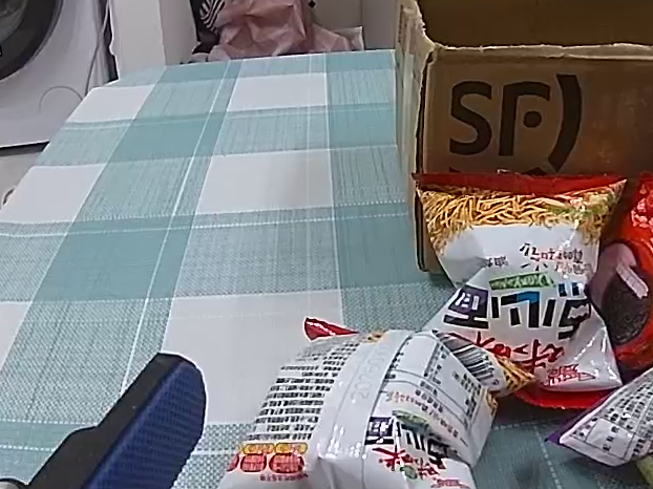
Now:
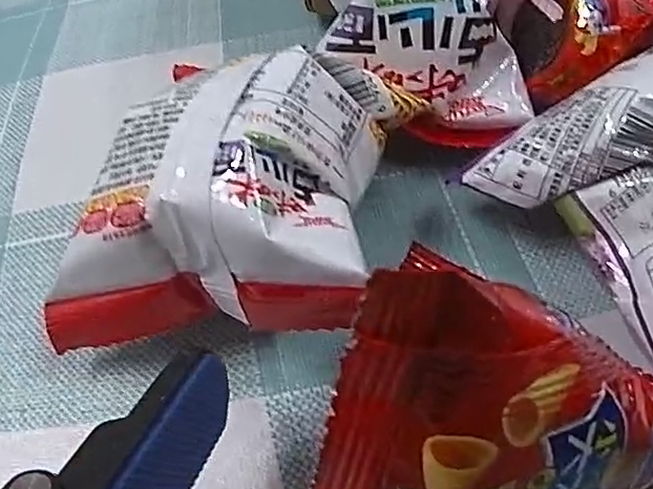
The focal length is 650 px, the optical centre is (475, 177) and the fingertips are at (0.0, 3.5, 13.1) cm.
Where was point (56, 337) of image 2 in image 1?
out of view
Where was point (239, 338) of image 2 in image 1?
out of view
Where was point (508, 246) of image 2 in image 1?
out of view
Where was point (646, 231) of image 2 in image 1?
out of view
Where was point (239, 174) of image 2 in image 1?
[388, 445]
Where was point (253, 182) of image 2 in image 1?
[399, 452]
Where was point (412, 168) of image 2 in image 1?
[514, 423]
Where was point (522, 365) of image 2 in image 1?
out of view
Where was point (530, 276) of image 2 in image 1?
out of view
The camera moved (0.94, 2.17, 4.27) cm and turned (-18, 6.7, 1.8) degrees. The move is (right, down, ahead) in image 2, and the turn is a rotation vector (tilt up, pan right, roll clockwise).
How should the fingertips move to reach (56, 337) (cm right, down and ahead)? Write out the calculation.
In image 1: out of view, so can't triangulate
Depth by eye ≈ 14.9 cm
Right of the camera ≈ -11.7 cm
Down from the camera ≈ 4.5 cm
Offset = (right, down, depth) - fingertips = (-11.7, 4.5, 14.9) - (0.0, 3.5, 13.1) = (-11.7, 1.0, 1.8) cm
Between the fingers? no
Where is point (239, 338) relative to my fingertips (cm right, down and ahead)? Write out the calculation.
In image 1: out of view, so can't triangulate
Depth by eye ≈ 17.7 cm
Right of the camera ≈ -6.9 cm
Down from the camera ≈ 4.7 cm
Offset = (right, down, depth) - fingertips = (-6.9, 4.7, 17.7) - (0.0, 3.5, 13.1) = (-6.9, 1.2, 4.6) cm
Between the fingers? no
